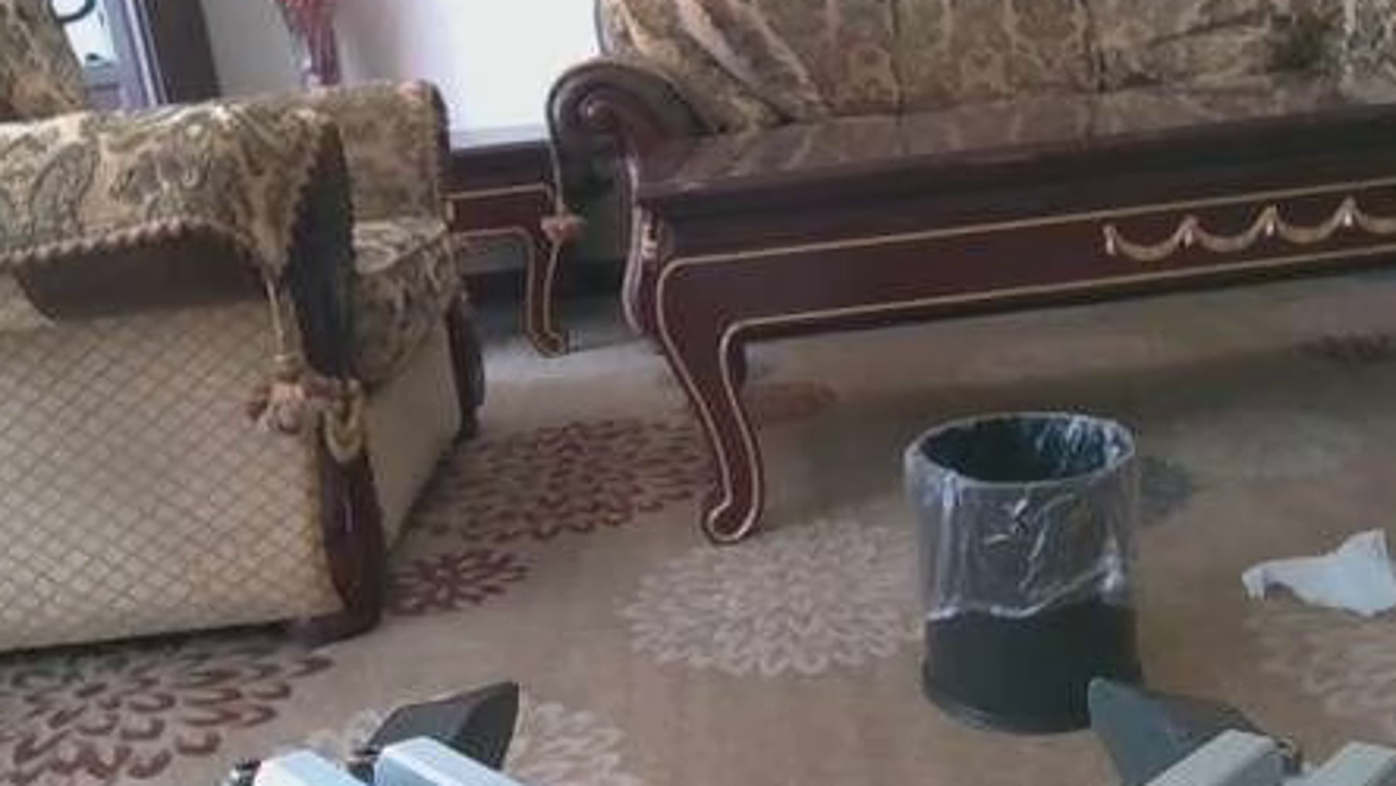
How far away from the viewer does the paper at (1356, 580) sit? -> I'd say 138.8 centimetres.
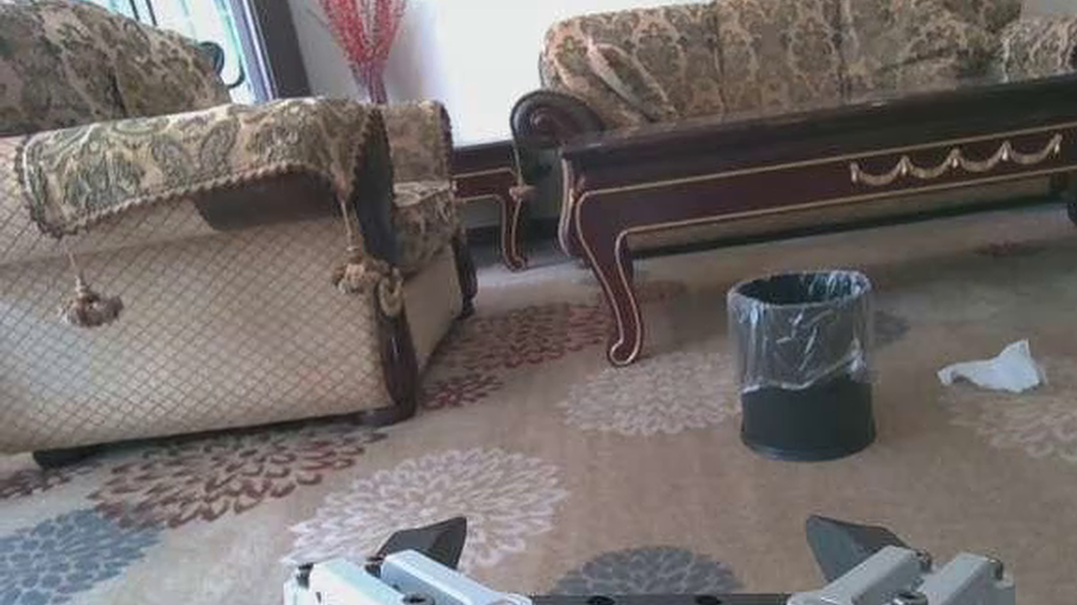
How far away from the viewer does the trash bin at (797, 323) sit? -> I'd say 110.6 centimetres.
